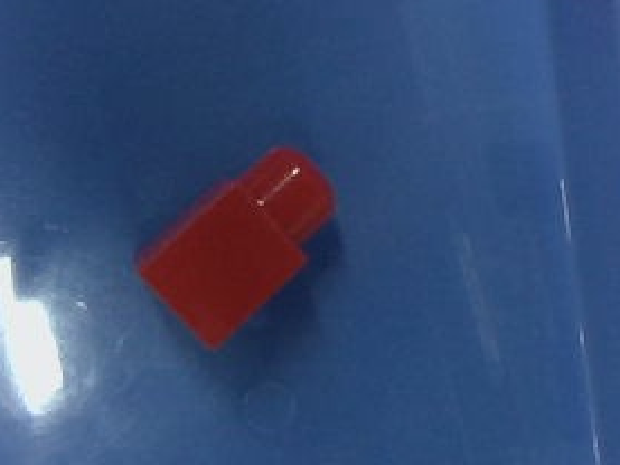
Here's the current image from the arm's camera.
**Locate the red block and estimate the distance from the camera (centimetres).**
[240, 249], 28.2 cm

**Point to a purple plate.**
I don't see the purple plate anywhere in the frame.

